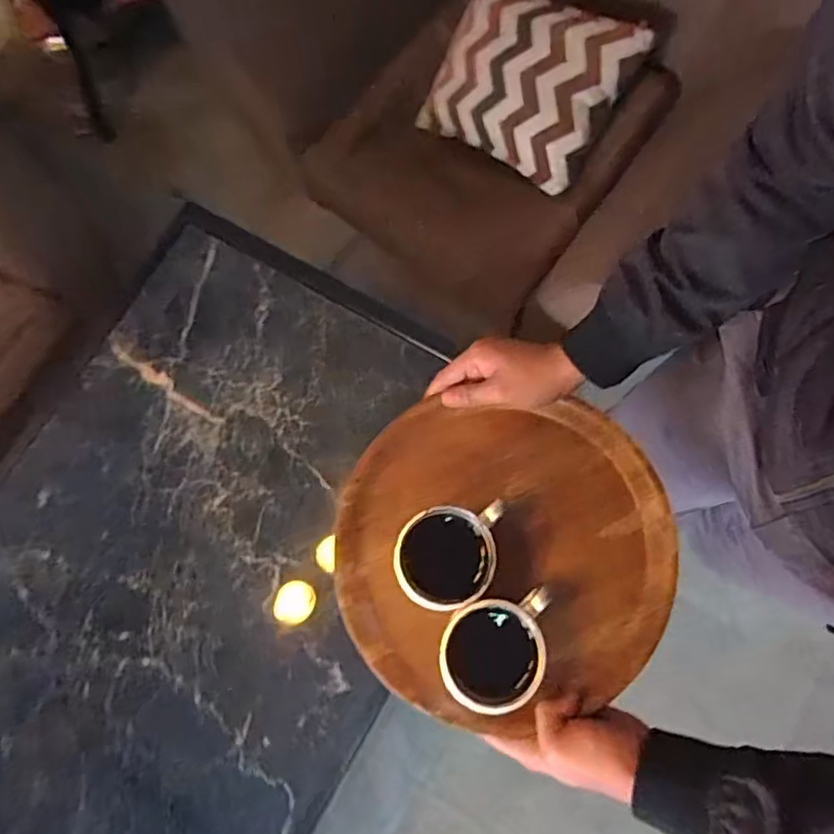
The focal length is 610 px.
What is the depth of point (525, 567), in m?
0.508
